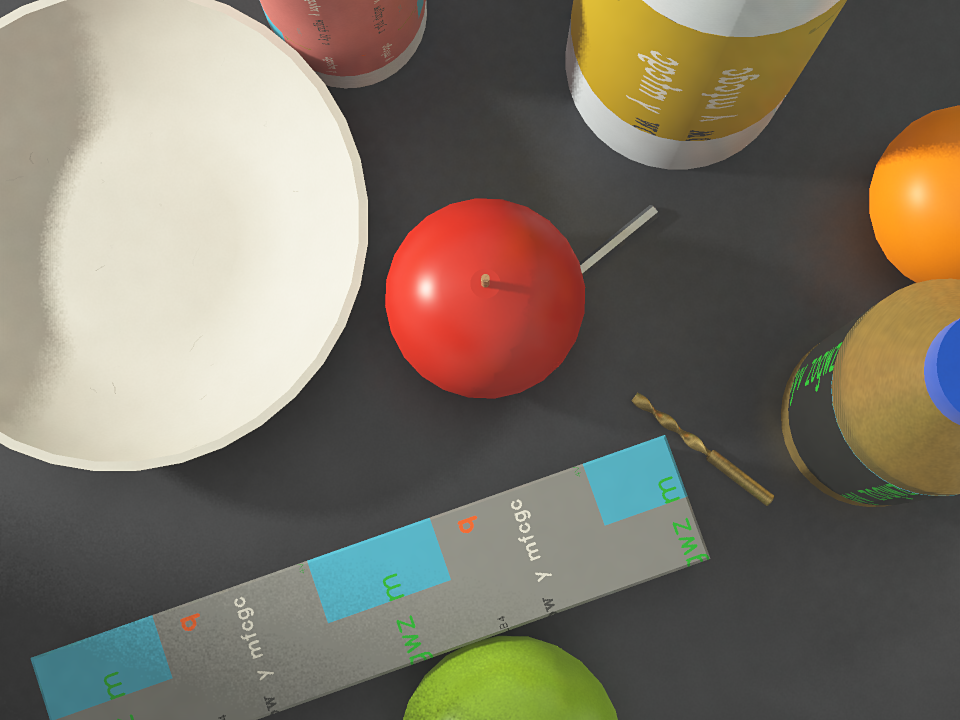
Q1. How far away does the spot at (429, 515) sit from the point where this was shot (m)?
A1. 0.588 meters

Q2. What's the distance from my viewpoint to the box at (388, 598) (m)?
A2. 0.540 meters

Q3. I want to know how far the bowl at (165, 229) is from the camera. Report lengths in m.
A3. 0.595 meters

Q4. Would the spot at (898, 293) be more than 1 meter from the camera in this shot? Answer yes or no.
A4. no

Q5. The box at (388, 598) and the bowl at (165, 229): distance (m)?
A5. 0.150 meters

Q6. What is the depth value of the spot at (87, 75) (m)?
A6. 0.593 meters

Q7. I want to know how far the spot at (87, 75) is from the spot at (121, 19). Report lengths in m.
A7. 0.024 meters

Q8. What's the distance to the spot at (121, 19) from the camera position (m)?
A8. 0.582 meters

